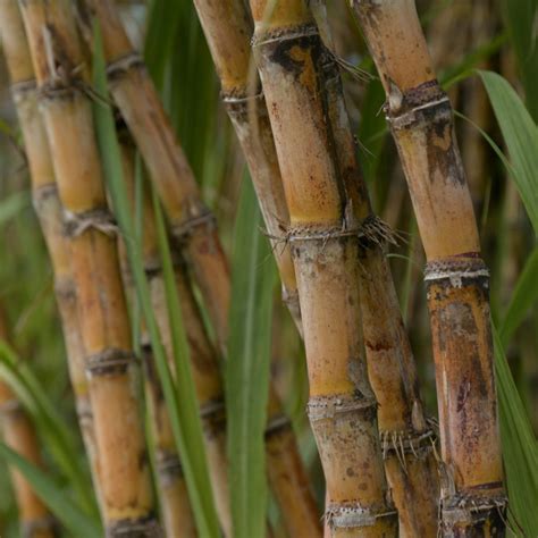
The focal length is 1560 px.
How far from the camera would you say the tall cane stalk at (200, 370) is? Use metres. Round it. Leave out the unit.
1.11
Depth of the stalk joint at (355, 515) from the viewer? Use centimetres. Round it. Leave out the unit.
86
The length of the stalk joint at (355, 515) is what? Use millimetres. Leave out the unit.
40
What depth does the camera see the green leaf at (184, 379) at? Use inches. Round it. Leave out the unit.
41
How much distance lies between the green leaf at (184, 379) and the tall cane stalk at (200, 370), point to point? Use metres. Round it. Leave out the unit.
0.08
